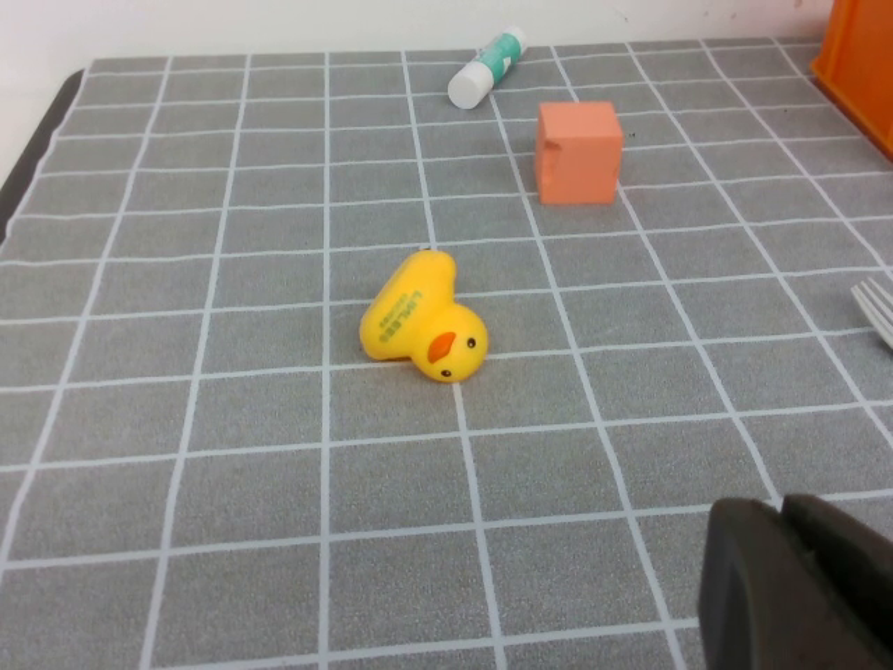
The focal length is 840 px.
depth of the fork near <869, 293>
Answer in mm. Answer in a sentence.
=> In this image, the depth of the fork near <869, 293> is roughly 362 mm.
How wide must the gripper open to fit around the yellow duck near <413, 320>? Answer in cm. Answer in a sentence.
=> The physical width of the yellow duck near <413, 320> comes out to 4.3 cm.
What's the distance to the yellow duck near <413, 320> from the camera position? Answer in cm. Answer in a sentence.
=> From the lens, the yellow duck near <413, 320> is about 30.3 cm away.
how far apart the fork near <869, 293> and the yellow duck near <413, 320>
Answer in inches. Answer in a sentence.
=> The actual distance between the fork near <869, 293> and the yellow duck near <413, 320> is close to 7.9 in.
